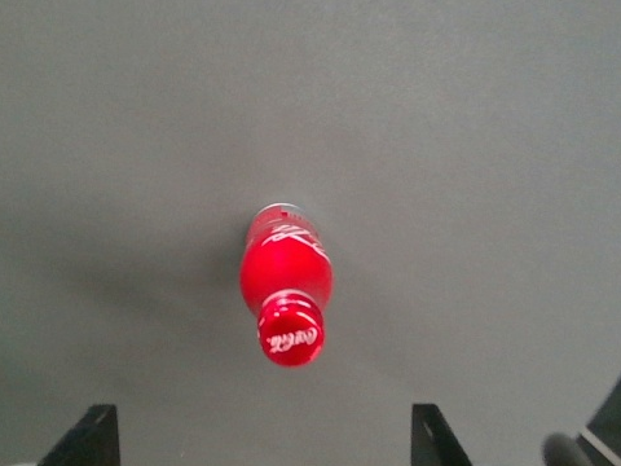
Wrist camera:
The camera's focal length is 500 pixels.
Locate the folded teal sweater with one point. I can't tell, because I don't see any folded teal sweater.
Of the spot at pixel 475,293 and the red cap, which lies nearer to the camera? the red cap
